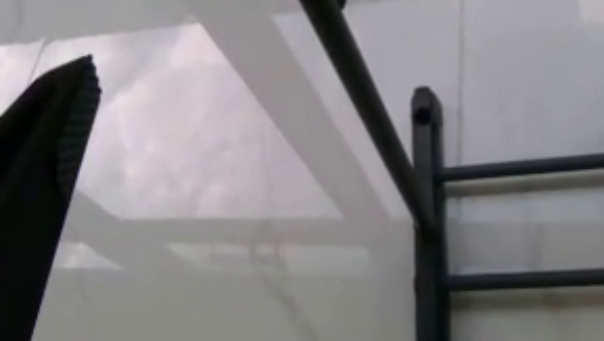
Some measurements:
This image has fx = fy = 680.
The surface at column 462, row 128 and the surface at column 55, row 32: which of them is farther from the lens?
surface at column 55, row 32
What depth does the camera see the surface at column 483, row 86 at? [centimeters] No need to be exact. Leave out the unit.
91
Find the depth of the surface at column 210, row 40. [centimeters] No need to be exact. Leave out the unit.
109
